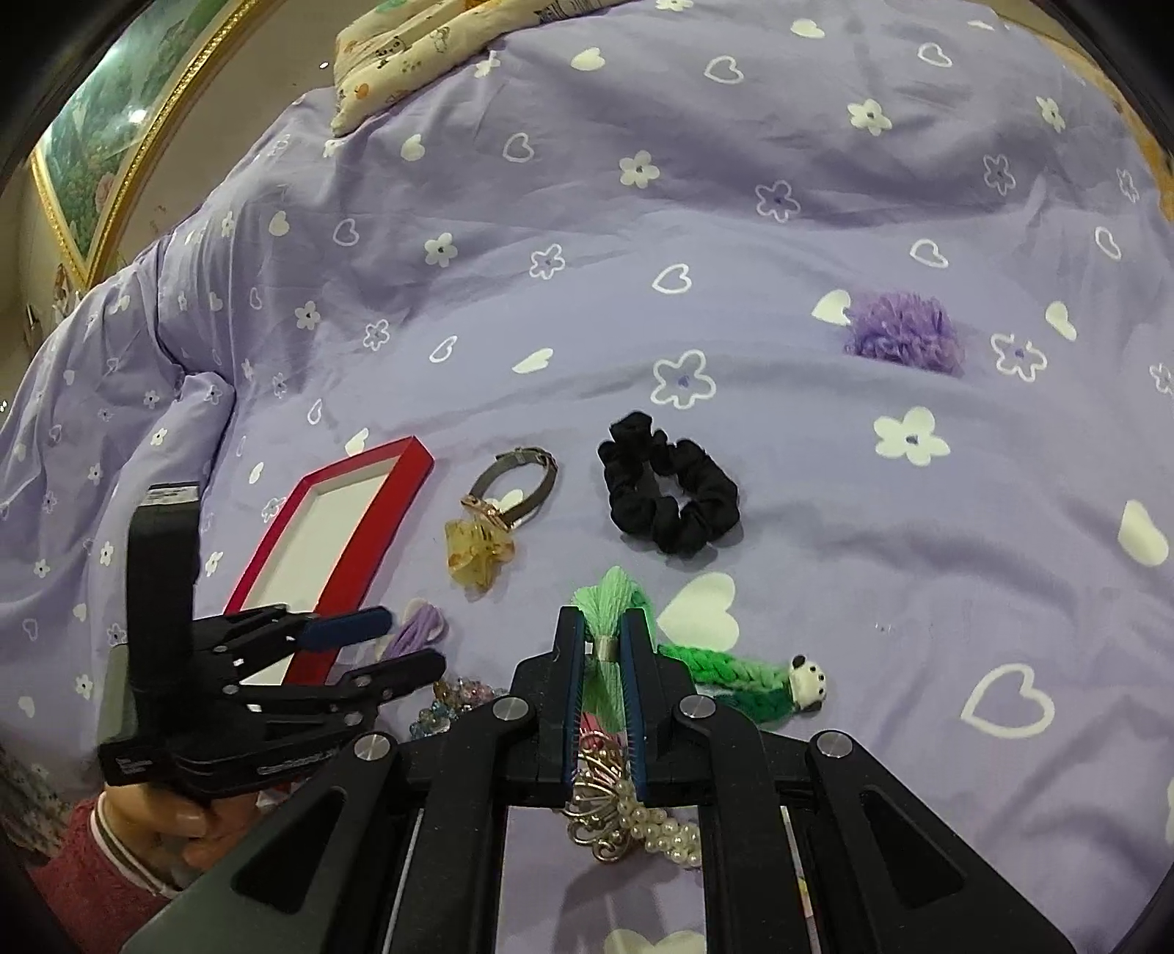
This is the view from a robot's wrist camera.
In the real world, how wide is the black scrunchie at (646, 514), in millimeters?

54 millimeters

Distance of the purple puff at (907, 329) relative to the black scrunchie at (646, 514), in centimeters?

19.1 centimeters

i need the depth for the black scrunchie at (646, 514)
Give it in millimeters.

206 millimeters

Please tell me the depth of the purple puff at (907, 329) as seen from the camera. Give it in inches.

8.0 inches

